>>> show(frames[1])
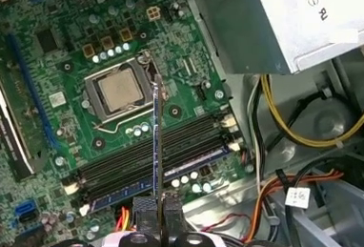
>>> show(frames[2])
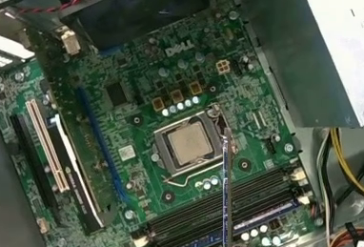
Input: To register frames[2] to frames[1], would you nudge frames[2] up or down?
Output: up
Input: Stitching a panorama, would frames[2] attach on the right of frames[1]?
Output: no
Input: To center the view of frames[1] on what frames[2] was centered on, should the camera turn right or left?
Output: left
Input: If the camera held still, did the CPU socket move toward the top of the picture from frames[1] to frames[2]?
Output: no
